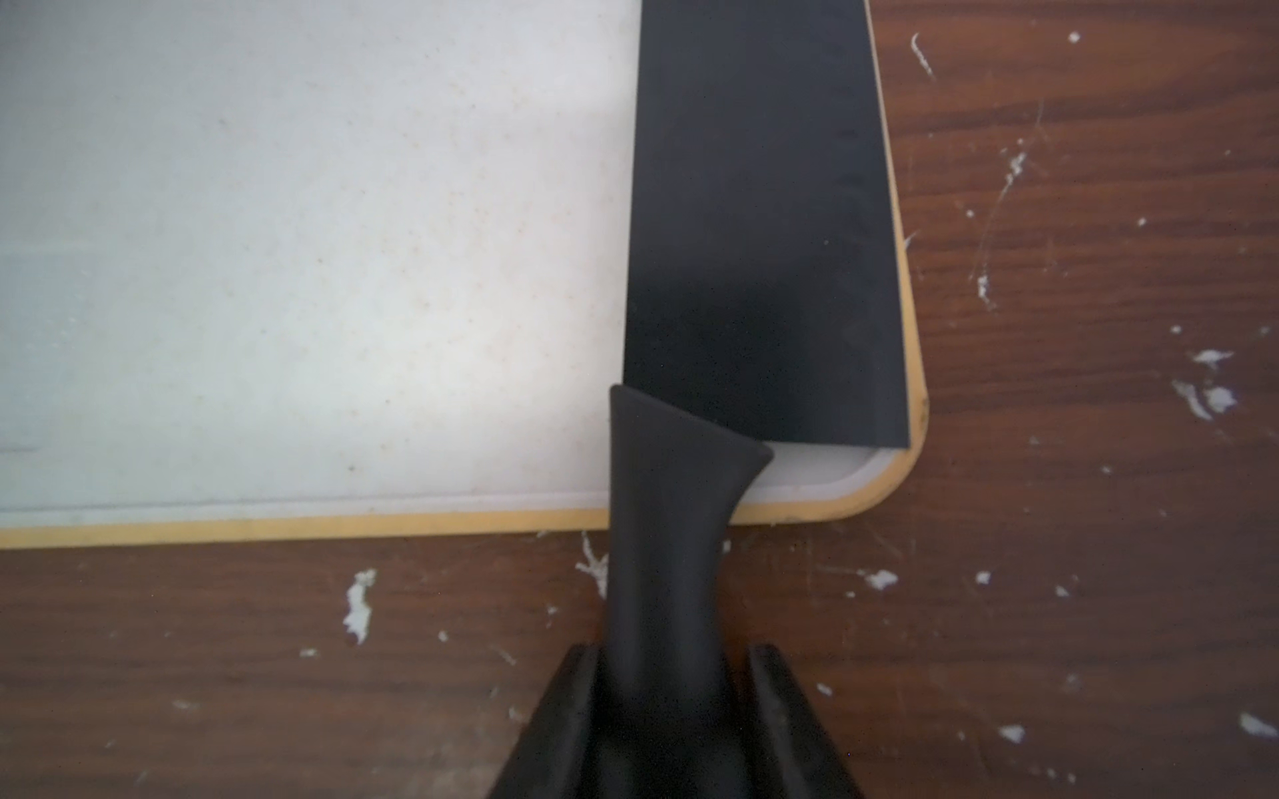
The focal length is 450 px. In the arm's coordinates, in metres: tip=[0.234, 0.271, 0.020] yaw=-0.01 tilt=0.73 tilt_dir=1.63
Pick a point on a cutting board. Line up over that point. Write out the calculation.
Cutting board: at (317, 198)
Spot straight below the gripper: (656, 655)
Gap right in the image ≈ -0.095 m
Gap up in the image ≈ 0.107 m
Image right, in the arm's axes = (cos(yaw), sin(yaw)) = (cos(-0.01), sin(-0.01)) = (1.000, -0.010)
Image up, in the arm's axes = (-sin(yaw), cos(yaw)) = (0.010, 1.000)
Move = gap right * image right + gap up * image up = -0.095 * (1.000, -0.010) + 0.107 * (0.010, 1.000) = (-0.094, 0.108) m
Goal = tip + move = (0.234, 0.271) + (-0.094, 0.108) = (0.140, 0.379) m
Length of the move = sqrt((-0.094)^2 + 0.108^2) = 0.143 m
Lined up before moving (within 0.02 m)? 0.143 >= 0.02, so no
